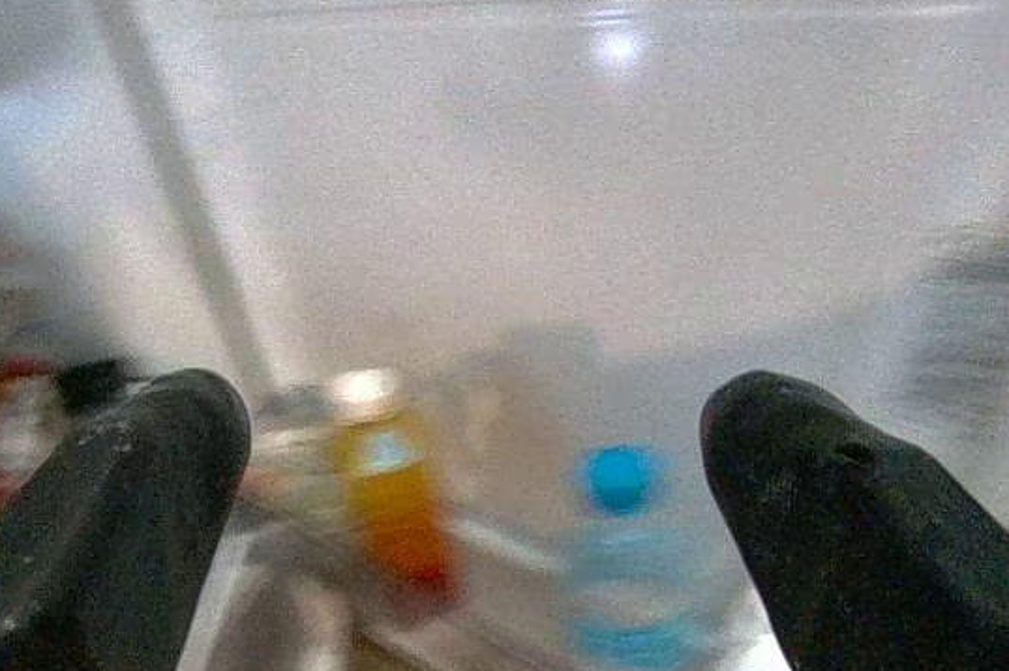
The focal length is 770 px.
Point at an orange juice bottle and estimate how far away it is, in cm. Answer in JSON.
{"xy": [379, 432], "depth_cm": 43.3}
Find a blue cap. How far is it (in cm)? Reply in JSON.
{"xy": [621, 475], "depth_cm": 31.8}
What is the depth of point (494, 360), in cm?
51.5
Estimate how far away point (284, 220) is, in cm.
54.7
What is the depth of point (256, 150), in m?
0.520
